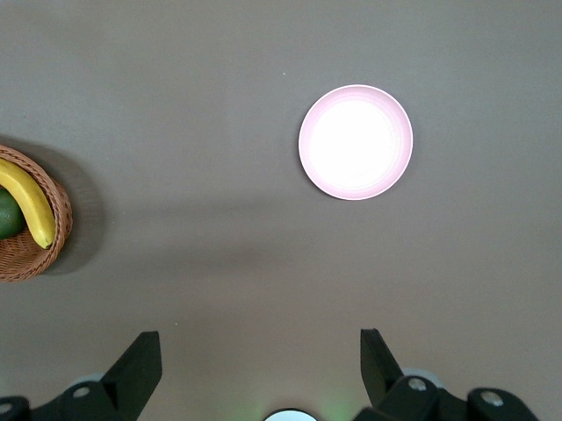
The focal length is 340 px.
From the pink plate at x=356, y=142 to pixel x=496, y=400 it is 542 mm.
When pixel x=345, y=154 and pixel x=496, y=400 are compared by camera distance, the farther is pixel x=345, y=154.
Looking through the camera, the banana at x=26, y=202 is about 585 mm away.
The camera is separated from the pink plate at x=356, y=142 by 601 mm.
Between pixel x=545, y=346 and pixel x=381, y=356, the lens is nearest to pixel x=381, y=356.
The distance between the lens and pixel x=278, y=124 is 609 mm.
